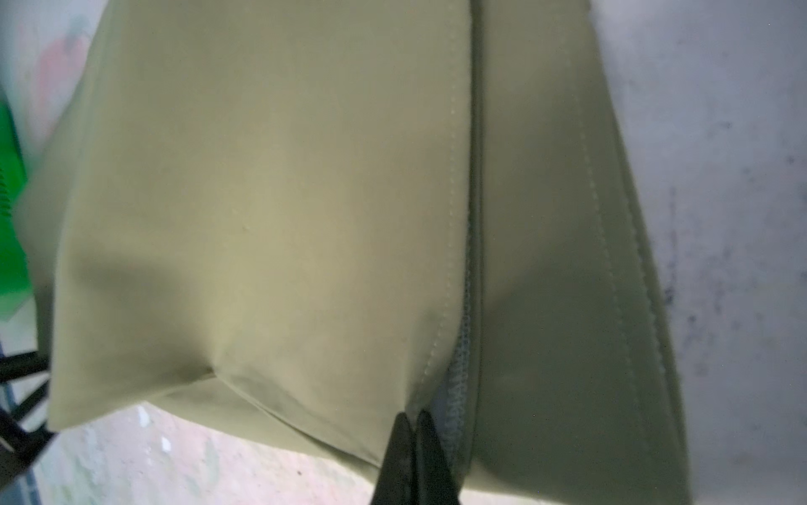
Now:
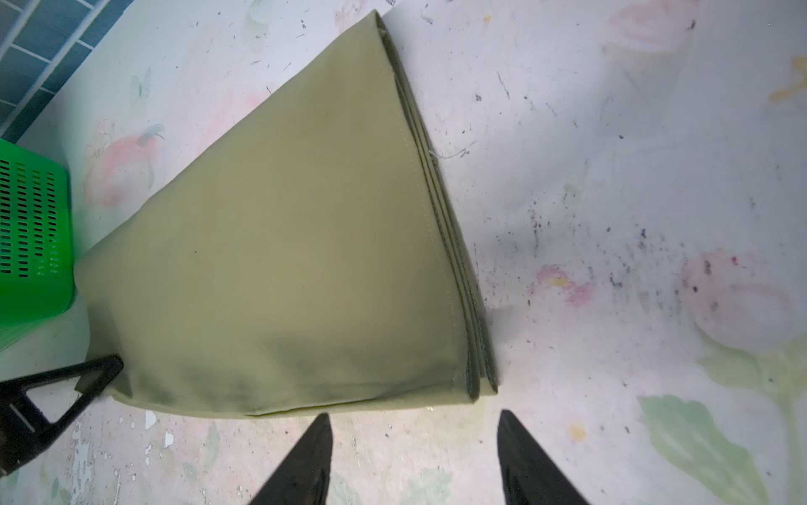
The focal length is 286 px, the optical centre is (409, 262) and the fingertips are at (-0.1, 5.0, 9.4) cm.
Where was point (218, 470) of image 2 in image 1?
[222, 494]
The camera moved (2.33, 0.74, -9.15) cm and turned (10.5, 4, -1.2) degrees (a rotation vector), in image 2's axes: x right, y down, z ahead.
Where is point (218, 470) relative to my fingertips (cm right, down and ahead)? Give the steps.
In image 1: (222, 494)
Lens distortion: small
With the camera's turn undone = (222, 494) rotated by (-10.5, -4, 1.2) degrees = (142, 611)
Shift in y = 611 − 470 = 141 px
Pixels from centre = 611 − 262 = 349 px
Depth = (focal length × move down − pixels from centre × move ahead) ÷ shift = (286 × 0.74 − 349 × (-9.15)) ÷ 141 = (211.64 − (-3193.35)) ÷ 141 = 3404.99 ÷ 141 = 24.1 cm
Right of the camera ≈ -16.3 cm
Down from the camera ≈ 16.4 cm
From the fingertips = (right, down, depth) − fingertips = (-16.3, 16.4, 24.1) − (-0.1, 5.0, 9.4) = (-16.2, 11.4, 14.7) cm
If I closed now, would that point be between the fingertips? no
